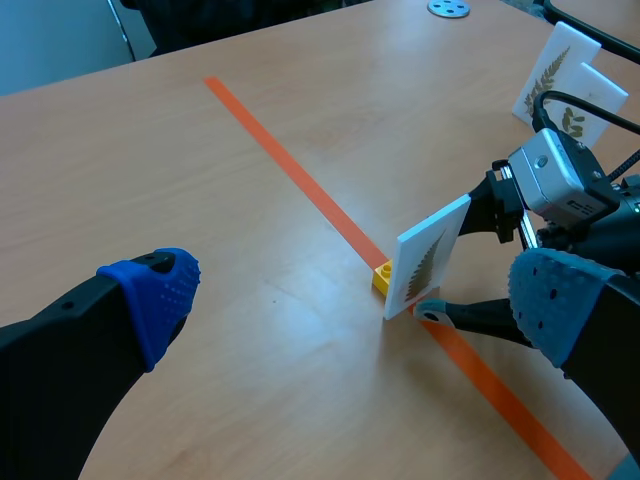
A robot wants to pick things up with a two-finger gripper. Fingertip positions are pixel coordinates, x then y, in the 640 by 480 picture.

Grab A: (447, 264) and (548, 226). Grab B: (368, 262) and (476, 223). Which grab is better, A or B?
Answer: B

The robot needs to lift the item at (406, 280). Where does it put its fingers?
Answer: [[388, 231], [468, 257]]

